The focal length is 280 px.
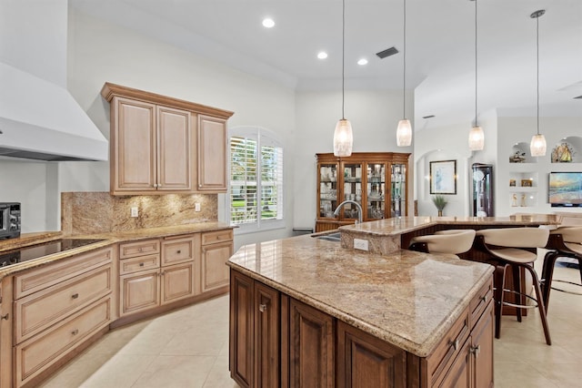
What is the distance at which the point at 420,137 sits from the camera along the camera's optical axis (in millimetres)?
9141

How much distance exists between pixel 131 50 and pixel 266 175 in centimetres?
253

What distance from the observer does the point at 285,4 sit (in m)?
3.26

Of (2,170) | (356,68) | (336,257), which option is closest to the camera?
(336,257)

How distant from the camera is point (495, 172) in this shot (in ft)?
24.2

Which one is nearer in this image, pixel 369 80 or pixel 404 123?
pixel 404 123

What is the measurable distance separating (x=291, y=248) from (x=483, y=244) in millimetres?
1964

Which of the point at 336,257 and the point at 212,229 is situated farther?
the point at 212,229

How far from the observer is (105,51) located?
328 centimetres

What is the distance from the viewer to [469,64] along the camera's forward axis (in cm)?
477

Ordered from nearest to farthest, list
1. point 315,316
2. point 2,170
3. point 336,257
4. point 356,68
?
point 315,316 → point 336,257 → point 2,170 → point 356,68

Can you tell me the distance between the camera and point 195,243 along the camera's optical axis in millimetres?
3451

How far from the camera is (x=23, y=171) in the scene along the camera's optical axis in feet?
9.00

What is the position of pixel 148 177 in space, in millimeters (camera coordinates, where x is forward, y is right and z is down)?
(3303, -1661, -196)

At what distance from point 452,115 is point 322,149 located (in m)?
4.81

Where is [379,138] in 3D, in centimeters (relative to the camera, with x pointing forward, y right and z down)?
(536, 168, -104)

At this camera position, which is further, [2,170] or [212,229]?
[212,229]

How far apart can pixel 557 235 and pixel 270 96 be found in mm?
4362

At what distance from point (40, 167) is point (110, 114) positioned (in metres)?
0.87

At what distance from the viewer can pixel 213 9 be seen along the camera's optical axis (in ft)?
11.0

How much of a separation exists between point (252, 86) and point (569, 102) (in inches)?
305

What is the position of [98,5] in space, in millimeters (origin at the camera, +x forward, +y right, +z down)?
(3145, -2137, -2086)

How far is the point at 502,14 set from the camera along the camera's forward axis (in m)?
3.44
